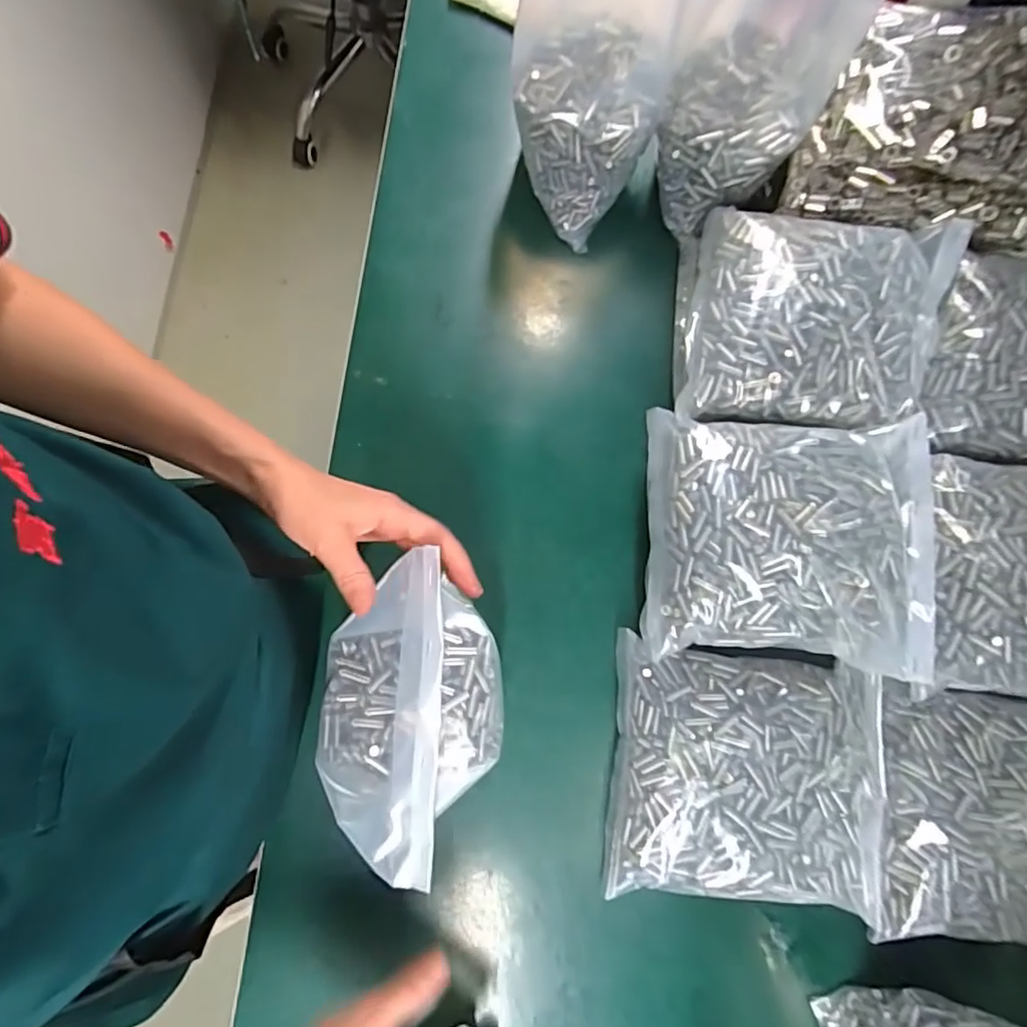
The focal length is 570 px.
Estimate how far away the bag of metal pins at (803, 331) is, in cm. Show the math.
Opposite edges: (686, 312), (938, 312)
Physical size ≈ 19.3 cm
Apparent size = 938 - 686 = 252 px
Depth = focal length · physical size / apparent size = 570 · 19.3 / 252 = 43.7 cm
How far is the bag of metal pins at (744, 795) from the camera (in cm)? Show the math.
Opposite edges: (620, 631), (875, 926)
Physical size ≈ 29.4 cm
Apparent size = √((875 - 620)² + (926 - 631)²) = 390 px
Depth = focal length · physical size / apparent size = 570 · 29.4 / 390 = 43.0 cm
